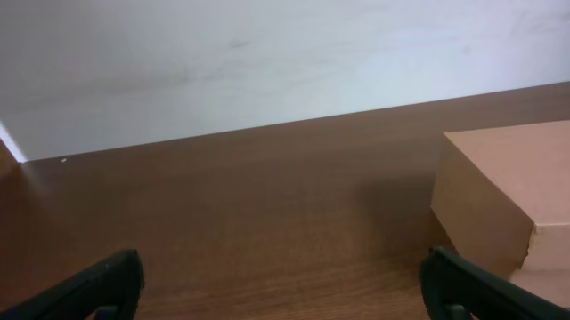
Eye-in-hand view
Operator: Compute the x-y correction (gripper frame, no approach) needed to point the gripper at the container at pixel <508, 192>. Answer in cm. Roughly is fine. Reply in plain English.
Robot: In the tool frame, pointing the fingers straight at the container at pixel <508, 192> calls for a shift of 16 cm right and 4 cm down.
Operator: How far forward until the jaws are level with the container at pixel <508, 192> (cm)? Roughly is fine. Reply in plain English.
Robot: Moving straight along its axis, the tool tip reaches the level of the container at pixel <508, 192> after 11 cm.
